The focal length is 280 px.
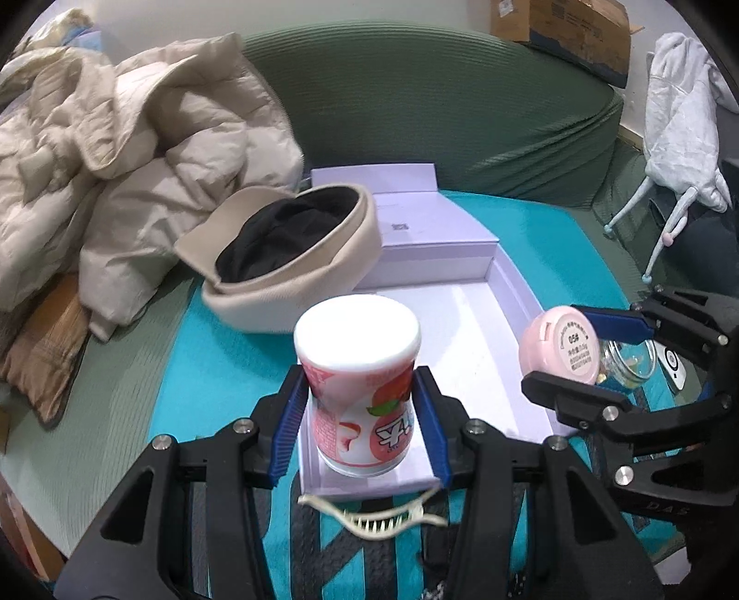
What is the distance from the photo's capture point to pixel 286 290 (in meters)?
0.191

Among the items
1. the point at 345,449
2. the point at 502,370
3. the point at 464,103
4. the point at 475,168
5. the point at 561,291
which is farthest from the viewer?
the point at 475,168

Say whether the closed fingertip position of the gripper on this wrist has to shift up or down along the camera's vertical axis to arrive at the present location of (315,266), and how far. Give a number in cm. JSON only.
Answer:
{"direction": "up", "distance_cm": 5.6}

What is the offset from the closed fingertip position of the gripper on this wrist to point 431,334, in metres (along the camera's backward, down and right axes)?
(-0.149, 0.003, 0.071)

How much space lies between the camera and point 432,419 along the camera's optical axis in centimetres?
8.3

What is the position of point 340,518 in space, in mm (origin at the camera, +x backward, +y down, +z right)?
(-157, 157, -14)

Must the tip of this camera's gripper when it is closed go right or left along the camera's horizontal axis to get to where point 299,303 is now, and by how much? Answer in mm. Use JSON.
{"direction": "left", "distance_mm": 43}

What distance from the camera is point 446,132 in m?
0.425

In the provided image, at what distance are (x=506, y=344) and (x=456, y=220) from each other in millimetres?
168

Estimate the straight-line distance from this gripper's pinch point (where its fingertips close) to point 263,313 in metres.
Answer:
0.108

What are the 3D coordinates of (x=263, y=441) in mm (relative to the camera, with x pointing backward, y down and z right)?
(-71, 41, -28)

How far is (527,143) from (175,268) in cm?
65.9

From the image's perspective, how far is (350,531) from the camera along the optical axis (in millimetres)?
163

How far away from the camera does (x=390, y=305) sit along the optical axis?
4.44 inches

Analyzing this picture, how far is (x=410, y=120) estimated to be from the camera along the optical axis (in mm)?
412

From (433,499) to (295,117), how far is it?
0.543 m

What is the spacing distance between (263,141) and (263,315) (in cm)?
31.8

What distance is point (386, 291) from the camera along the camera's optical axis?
0.319 m

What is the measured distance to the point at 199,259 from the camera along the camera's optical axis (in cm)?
26.5

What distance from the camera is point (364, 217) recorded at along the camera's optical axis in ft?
0.729

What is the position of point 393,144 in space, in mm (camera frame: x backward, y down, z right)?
(-445, -268, 56)

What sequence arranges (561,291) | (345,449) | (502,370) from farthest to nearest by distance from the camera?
(561,291)
(502,370)
(345,449)

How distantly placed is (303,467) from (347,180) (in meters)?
0.436

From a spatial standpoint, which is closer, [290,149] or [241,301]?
[241,301]

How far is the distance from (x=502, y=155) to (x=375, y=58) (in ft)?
0.960

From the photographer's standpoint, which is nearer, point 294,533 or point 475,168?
point 294,533

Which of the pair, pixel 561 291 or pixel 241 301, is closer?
pixel 241 301
